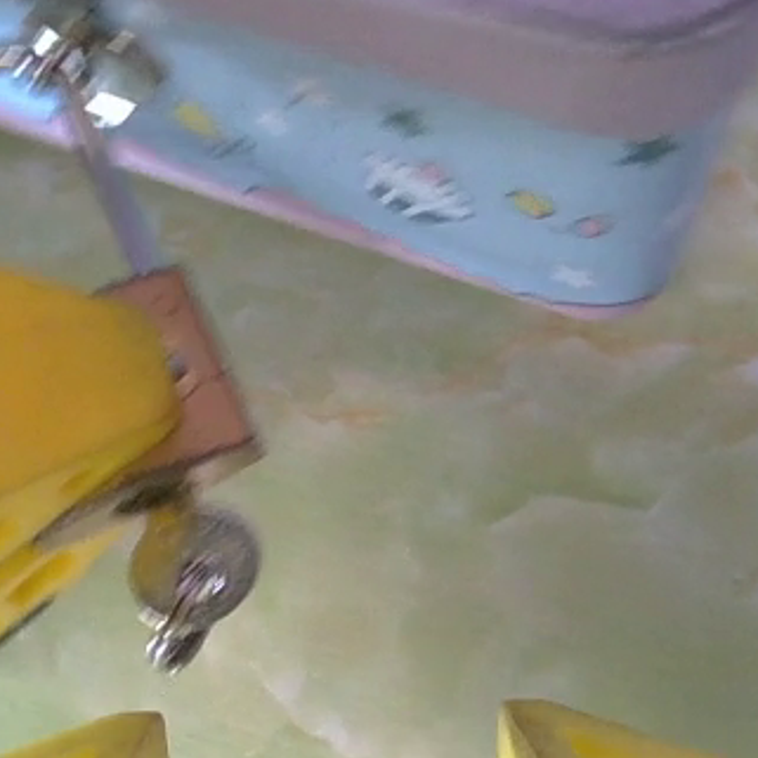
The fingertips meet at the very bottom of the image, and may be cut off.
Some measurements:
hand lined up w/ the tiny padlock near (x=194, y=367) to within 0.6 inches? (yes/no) No
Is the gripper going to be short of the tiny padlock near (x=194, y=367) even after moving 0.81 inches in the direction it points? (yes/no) Yes
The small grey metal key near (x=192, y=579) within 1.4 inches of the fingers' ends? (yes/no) Yes
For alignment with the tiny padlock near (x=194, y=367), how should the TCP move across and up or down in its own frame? Left by 0.6 inches / up by 1.1 inches
